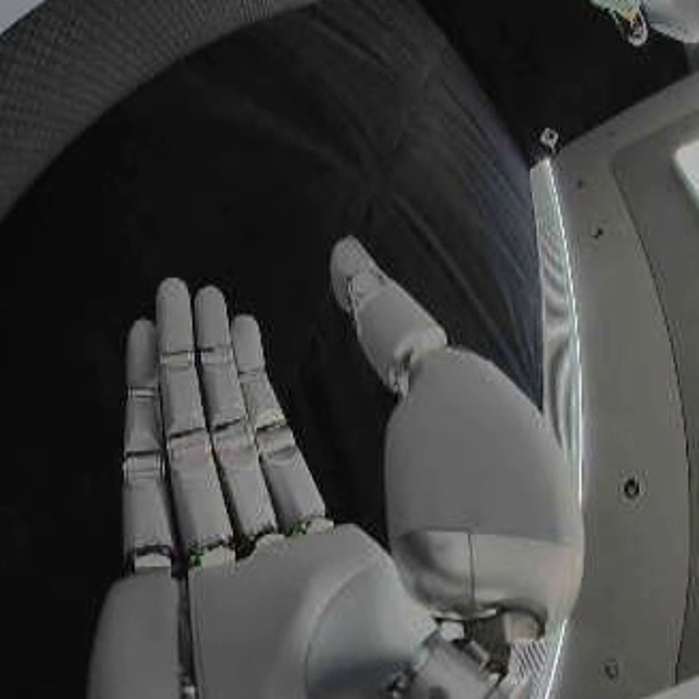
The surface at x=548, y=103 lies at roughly 1.9 meters from the camera.
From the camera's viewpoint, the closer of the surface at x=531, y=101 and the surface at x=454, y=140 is the surface at x=454, y=140.
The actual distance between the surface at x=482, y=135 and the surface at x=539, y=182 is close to 1.1 meters.
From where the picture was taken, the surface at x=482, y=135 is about 1.6 meters away.
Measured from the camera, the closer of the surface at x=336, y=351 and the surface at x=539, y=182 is the surface at x=336, y=351.
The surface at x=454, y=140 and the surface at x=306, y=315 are 1.3 meters apart.
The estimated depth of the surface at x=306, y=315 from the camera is 0.6 meters.
